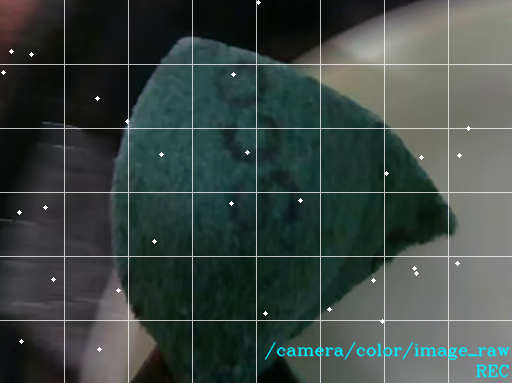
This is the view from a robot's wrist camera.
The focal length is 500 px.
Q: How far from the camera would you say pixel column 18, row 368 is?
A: 5.0 inches
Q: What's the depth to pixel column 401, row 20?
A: 4.7 inches
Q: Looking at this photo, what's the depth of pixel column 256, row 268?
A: 2.9 inches
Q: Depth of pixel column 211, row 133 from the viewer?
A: 3.0 inches
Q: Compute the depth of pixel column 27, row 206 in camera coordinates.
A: 5.2 inches
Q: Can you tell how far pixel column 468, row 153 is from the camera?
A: 4.6 inches
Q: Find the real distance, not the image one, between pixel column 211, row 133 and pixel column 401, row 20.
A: 2.7 inches
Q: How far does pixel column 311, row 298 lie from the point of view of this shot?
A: 3.1 inches
